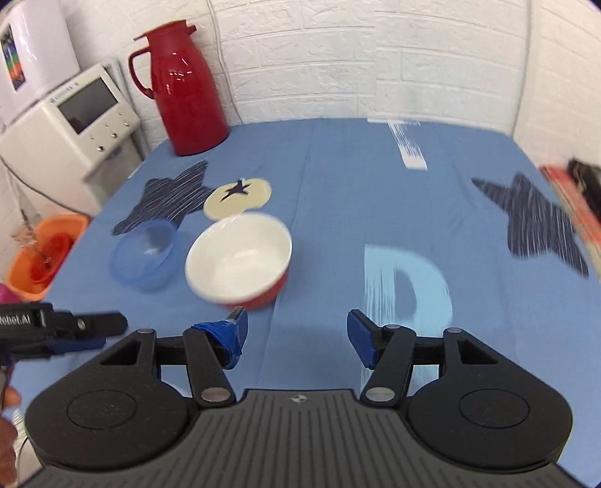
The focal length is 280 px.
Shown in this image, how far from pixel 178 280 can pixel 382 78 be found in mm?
531

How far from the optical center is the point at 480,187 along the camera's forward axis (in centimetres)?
36.9

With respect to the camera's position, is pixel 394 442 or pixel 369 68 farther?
pixel 369 68

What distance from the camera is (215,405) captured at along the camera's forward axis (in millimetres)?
52

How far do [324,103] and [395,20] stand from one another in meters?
0.247

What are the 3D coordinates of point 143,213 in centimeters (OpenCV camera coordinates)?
(-27.1, -5.4, 43.0)

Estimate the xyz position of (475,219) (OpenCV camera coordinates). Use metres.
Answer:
(0.238, -0.034, 0.326)

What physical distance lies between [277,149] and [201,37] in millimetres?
325

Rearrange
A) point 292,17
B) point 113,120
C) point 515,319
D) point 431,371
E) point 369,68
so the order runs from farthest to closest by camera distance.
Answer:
point 113,120
point 369,68
point 292,17
point 515,319
point 431,371

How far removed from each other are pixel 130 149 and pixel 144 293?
1.817 ft

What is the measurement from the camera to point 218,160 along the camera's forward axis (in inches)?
20.01

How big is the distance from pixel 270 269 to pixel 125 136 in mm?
562

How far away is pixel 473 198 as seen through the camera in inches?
13.95

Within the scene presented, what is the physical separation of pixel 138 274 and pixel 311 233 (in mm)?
240

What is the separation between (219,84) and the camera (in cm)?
54.6

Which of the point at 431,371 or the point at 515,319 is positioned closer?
the point at 431,371

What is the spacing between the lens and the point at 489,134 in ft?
1.592

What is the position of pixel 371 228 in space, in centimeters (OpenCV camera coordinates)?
(8.8, -2.0, 34.0)

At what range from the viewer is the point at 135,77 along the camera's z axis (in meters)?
0.433

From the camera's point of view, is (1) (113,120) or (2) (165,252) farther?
(1) (113,120)

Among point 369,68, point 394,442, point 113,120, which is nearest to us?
point 394,442

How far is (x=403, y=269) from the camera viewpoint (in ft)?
0.961

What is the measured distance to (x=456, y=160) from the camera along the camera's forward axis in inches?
16.65
